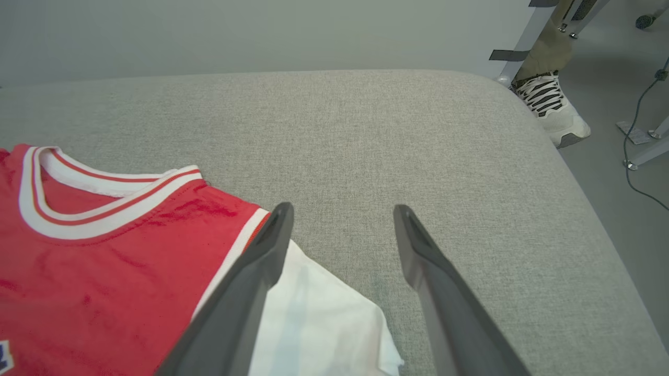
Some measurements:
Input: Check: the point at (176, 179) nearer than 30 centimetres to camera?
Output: yes
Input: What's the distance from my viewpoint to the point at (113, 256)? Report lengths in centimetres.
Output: about 17.3 centimetres
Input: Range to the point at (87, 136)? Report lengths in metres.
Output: about 0.241 metres
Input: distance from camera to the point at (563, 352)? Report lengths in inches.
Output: about 5.8 inches
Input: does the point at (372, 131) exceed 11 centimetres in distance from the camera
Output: yes
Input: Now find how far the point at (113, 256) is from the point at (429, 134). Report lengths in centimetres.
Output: about 27.2 centimetres
